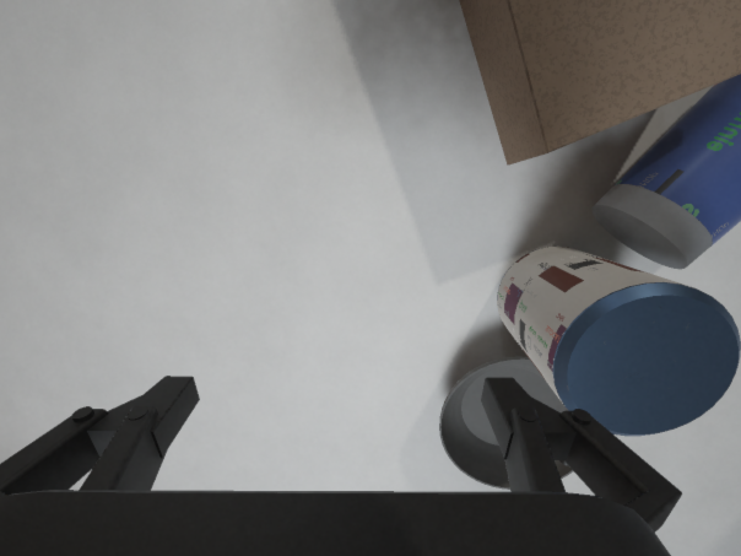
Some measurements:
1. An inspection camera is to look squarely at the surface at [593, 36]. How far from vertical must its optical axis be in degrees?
0
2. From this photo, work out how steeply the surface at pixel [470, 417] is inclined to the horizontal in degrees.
1
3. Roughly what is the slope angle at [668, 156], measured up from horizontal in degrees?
67
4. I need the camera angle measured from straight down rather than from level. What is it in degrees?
15
